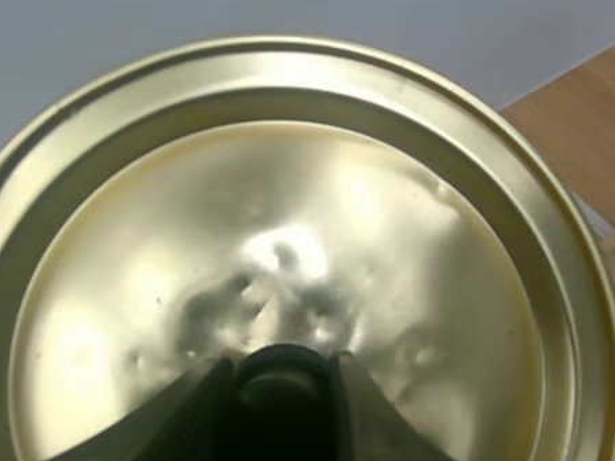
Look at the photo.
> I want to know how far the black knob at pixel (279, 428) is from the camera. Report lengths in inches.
4.3 inches
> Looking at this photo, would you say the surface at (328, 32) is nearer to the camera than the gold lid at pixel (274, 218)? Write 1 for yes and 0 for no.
0
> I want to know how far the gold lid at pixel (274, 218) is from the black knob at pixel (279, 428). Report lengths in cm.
5.9 centimetres
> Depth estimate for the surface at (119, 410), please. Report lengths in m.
0.141 metres
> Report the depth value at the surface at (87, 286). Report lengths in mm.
146 millimetres
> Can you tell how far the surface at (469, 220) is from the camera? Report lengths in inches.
5.7 inches
